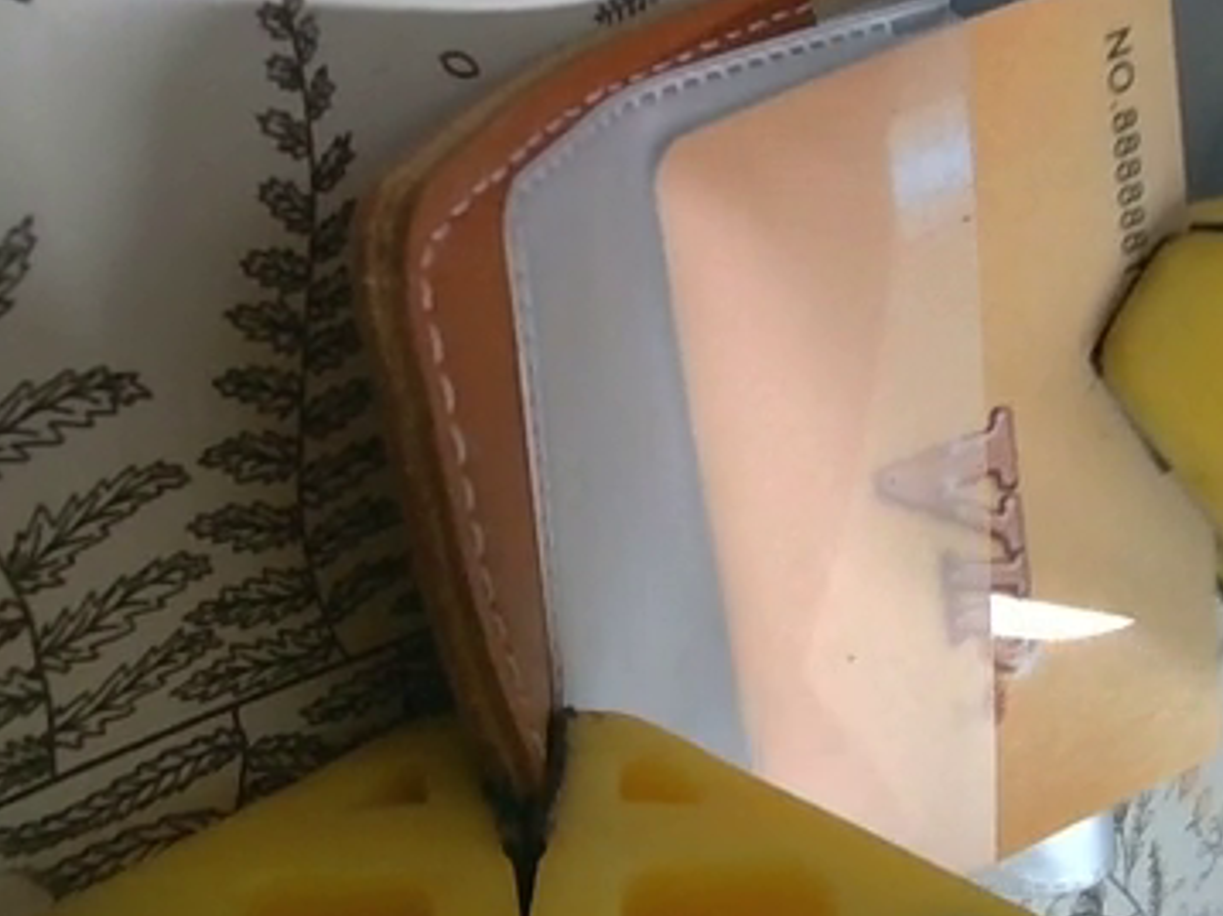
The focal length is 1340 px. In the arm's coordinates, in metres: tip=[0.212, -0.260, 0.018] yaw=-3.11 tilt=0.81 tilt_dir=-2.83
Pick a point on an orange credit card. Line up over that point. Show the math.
Orange credit card: at (896, 370)
Going straight down, the gripper lands at: (458, 749)
Gap right in the picture ≈ 0.041 m
Gap up in the picture ≈ 0.022 m
Picture right, in the arm's axes = (cos(yaw), sin(yaw)) = (cos(-3.11), sin(-3.11)) = (-1.000, -0.032)
Picture up, in the arm's axes = (-sin(yaw), cos(yaw)) = (0.032, -1.000)
Move = gap right × picture right + gap up × picture up = 0.041 × (-1.000, -0.032) + 0.022 × (0.032, -1.000) = (-0.040, -0.023) m
New position = tip + move = (0.212, -0.260) + (-0.040, -0.023) = (0.172, -0.283) m
Length of the move = √((-0.040)² + (-0.023)²) = 0.046 m
Lined up before the move (within 0.02 m)? 0.046 ≥ 0.02, so no
